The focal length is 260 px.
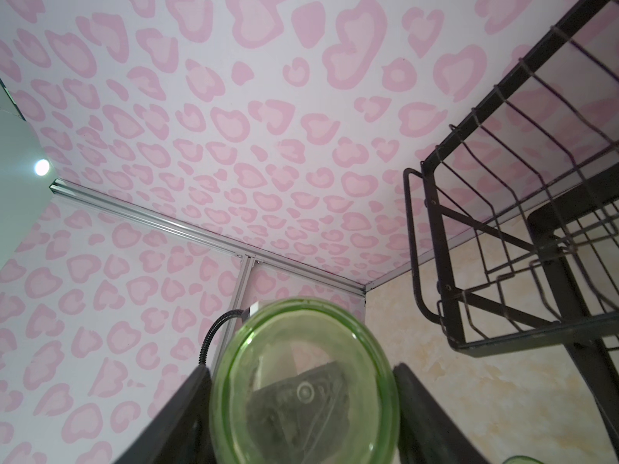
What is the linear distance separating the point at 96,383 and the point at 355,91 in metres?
0.778

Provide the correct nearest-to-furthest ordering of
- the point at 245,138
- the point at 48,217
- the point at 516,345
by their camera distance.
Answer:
the point at 516,345, the point at 245,138, the point at 48,217

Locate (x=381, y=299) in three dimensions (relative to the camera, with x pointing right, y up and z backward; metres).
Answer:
(0.204, -0.181, -0.750)

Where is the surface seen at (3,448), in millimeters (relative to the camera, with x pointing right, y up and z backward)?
(-605, -400, -481)

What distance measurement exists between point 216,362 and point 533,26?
79.1 centimetres

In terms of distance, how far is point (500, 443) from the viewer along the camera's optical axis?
14.78 inches

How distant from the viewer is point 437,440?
0.064m

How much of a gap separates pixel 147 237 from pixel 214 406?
78.7cm

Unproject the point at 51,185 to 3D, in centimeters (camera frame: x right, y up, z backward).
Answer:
(-69.0, 11.7, -66.4)

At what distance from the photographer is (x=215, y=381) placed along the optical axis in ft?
0.256

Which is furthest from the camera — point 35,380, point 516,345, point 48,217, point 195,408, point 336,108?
point 48,217

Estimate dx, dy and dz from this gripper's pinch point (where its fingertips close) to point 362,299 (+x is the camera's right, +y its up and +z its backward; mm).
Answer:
(186, -168, -806)

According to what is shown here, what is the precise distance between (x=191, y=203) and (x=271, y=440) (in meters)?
0.691

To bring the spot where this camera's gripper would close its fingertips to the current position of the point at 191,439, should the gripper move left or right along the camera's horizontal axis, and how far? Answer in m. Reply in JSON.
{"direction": "left", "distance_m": 0.030}

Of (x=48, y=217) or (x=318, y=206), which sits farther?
(x=48, y=217)

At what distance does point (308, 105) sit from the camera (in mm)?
410

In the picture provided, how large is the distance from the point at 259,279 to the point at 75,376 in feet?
1.558

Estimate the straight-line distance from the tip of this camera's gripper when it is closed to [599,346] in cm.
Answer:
37.9

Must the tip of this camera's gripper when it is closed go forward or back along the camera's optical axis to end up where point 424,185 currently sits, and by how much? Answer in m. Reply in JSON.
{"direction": "forward", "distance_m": 0.206}

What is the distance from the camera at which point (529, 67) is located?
8.97 inches

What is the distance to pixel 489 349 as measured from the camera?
18.2cm

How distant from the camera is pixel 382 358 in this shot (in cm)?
8.4

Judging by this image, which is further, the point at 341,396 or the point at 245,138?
the point at 245,138

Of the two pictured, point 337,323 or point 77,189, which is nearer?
point 337,323

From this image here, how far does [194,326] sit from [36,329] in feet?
1.116

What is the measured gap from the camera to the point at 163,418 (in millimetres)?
67

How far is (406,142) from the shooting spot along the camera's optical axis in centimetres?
42.9
